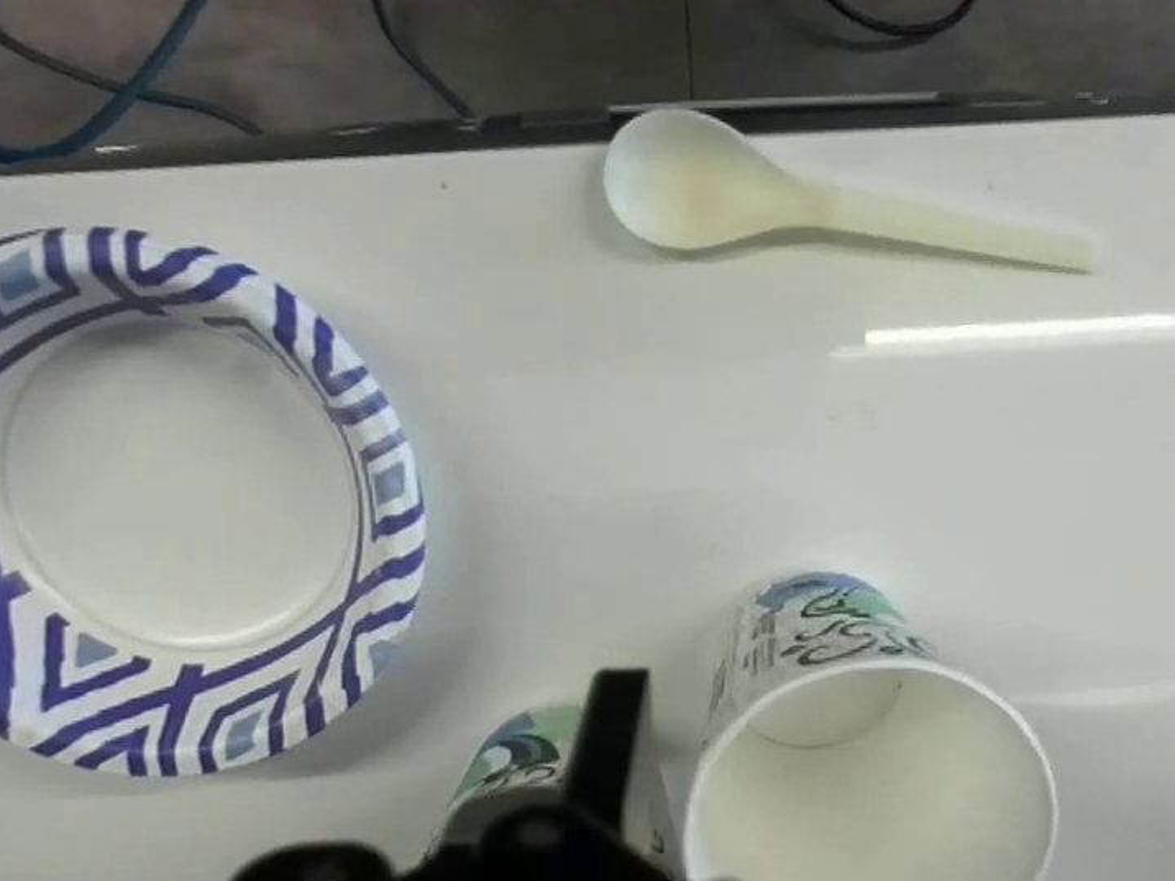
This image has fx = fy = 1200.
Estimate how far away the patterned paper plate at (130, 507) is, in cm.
33.6
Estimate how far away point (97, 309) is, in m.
0.327
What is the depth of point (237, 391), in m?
0.346
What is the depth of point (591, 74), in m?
1.125
